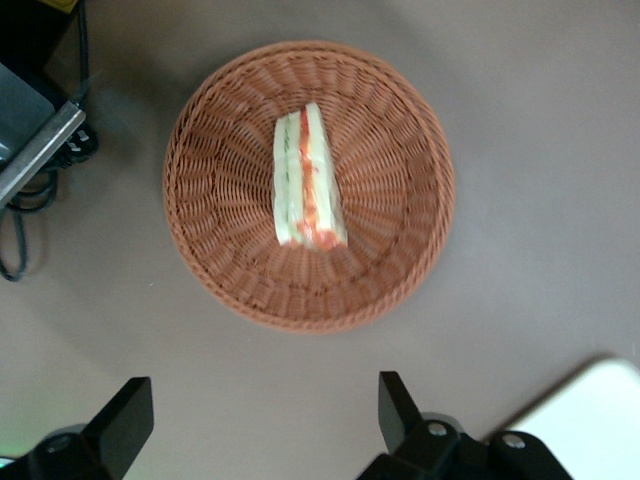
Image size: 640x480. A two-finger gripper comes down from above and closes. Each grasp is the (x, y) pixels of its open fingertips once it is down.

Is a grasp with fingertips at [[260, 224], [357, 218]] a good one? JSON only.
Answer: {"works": true}

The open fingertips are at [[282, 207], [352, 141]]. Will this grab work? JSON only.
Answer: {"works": false, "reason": "finger_hits_object"}

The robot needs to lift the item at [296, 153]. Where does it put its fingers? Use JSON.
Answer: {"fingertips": [[265, 214], [343, 200]]}

